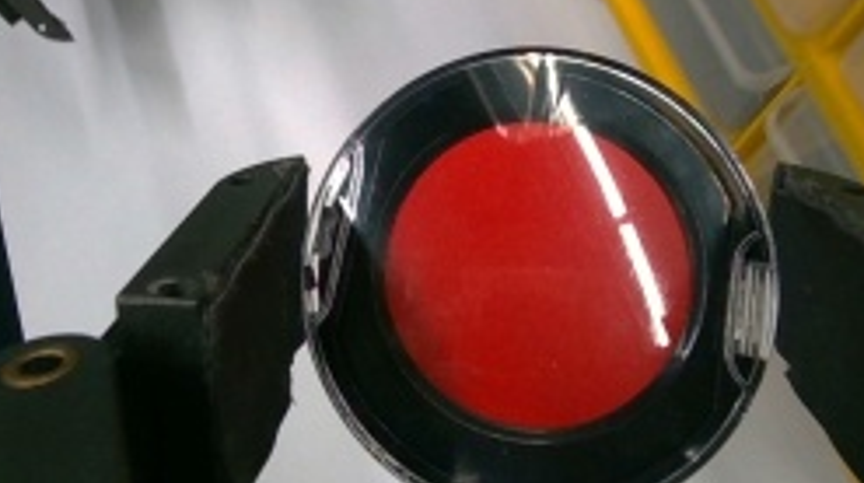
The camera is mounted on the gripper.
The physical width of the red disc comes out to 1.3 in.
The red disc sits 3.3 in from the camera.
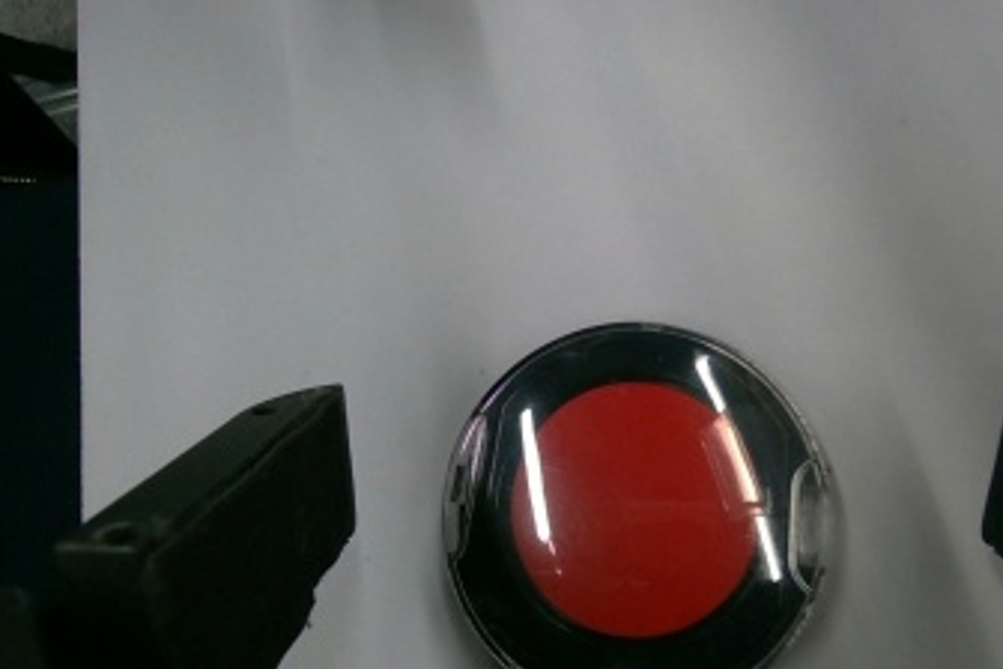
The red disc sits 4.0 in from the camera.
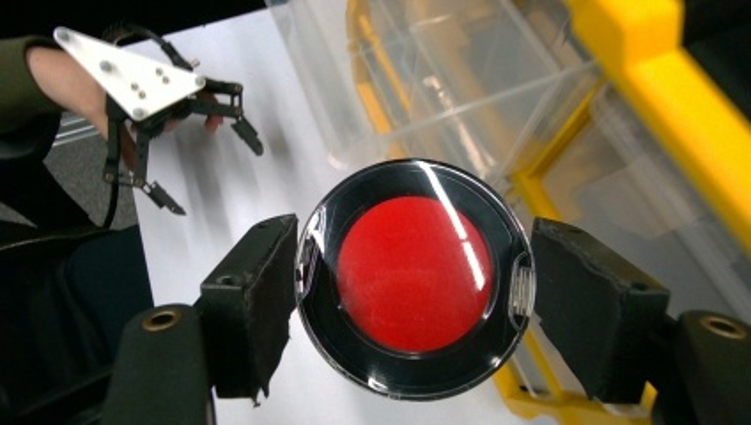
The red disc sits 3.3 in from the camera.
